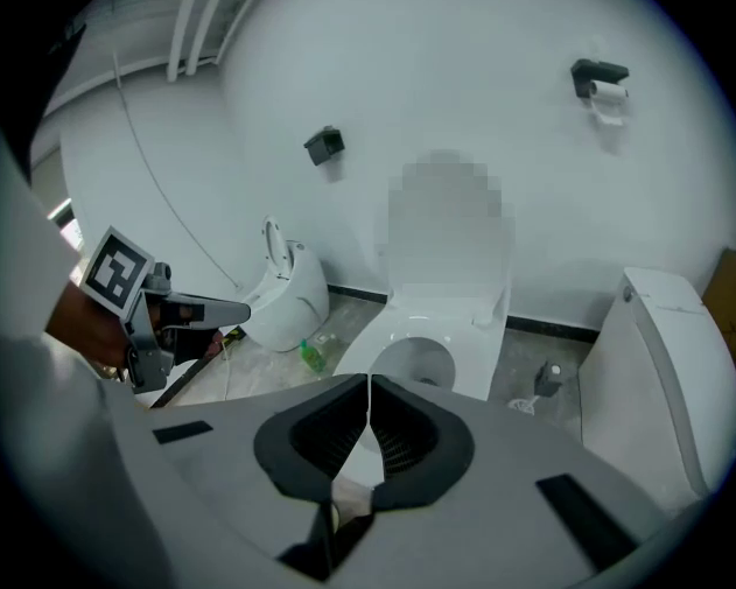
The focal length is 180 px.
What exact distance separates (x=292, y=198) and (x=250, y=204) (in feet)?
1.921

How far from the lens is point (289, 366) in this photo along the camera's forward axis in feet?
3.447

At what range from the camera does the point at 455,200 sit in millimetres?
366

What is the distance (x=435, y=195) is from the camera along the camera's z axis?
390 millimetres

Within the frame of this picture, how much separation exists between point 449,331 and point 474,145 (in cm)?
62.9

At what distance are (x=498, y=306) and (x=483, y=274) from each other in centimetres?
9.6

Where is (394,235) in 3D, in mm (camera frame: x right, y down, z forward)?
(80, -177, 503)

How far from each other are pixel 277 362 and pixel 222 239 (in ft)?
3.809

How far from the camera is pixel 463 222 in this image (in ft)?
1.242

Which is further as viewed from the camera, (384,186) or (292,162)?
(292,162)

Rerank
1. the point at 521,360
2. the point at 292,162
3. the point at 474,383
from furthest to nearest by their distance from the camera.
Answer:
the point at 292,162 > the point at 521,360 > the point at 474,383

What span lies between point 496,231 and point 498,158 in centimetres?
35.7

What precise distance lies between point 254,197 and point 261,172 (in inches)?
11.89

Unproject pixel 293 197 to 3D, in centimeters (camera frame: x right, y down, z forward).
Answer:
(-55.0, -71.0, 114.1)

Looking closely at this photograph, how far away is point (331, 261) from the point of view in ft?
4.419

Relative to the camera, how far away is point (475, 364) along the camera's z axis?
350 mm

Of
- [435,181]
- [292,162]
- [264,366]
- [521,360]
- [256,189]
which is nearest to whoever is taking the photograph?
[435,181]

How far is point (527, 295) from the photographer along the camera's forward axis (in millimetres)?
632

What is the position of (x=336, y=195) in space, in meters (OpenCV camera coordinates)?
(-0.181, -0.568, 0.921)

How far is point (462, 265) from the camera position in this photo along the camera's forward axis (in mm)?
425

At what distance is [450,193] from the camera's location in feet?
1.200

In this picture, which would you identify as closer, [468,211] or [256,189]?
[468,211]
